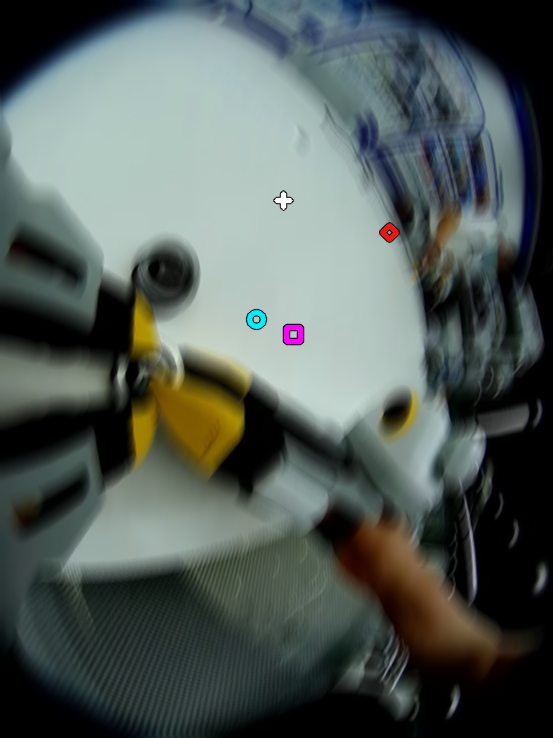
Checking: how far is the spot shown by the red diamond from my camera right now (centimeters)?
Its depth is about 76.1 cm.
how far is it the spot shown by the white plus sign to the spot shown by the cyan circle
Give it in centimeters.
Roughly 17.1 cm in a straight line.
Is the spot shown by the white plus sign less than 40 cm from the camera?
Yes
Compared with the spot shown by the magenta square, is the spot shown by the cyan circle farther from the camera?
No
